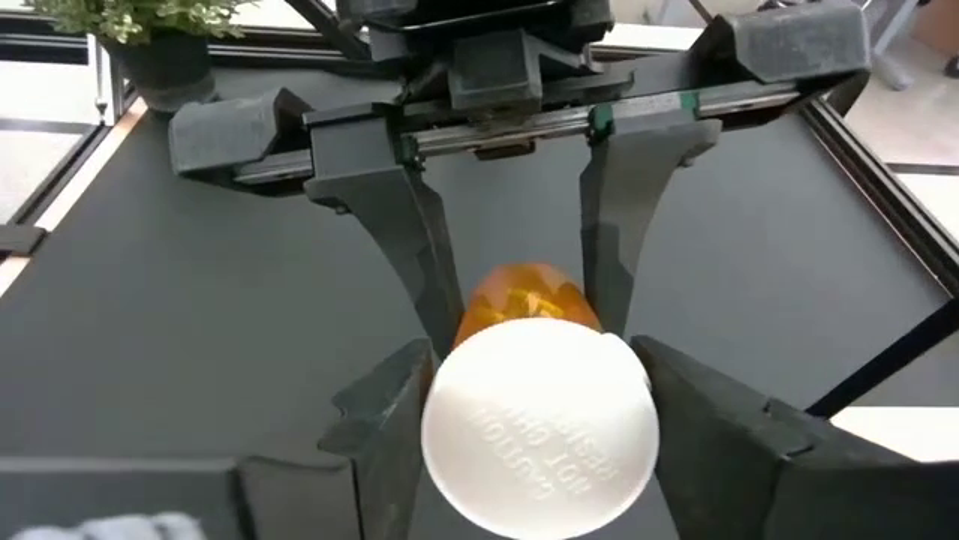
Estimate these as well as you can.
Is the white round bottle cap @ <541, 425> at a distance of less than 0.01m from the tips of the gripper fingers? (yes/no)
no
